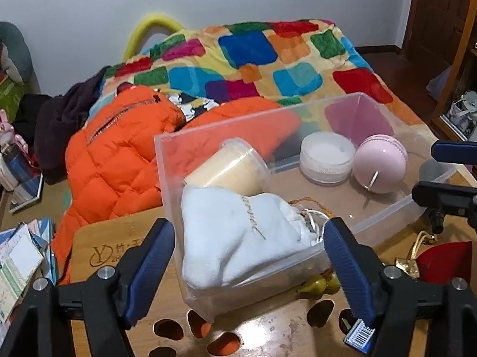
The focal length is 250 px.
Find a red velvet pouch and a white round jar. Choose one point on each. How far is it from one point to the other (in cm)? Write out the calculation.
Red velvet pouch: pixel (442, 260), depth ≈ 16.0 cm
White round jar: pixel (325, 158), depth ≈ 26.4 cm
Difference across the image ≈ 12.7 cm
Depth difference = 26.4 - 16.0 = 10.4 cm
Straight-line distance = sqrt(difference across the image^2 + depth difference^2) = sqrt(12.7^2 + 10.4^2) = 16.4 cm
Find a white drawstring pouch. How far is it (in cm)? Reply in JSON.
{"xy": [238, 236], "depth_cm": 13.1}
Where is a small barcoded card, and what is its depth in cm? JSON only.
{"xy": [360, 336], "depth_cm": 14.7}
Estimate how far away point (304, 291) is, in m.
0.174
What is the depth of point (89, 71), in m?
1.355
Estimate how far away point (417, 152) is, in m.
0.229
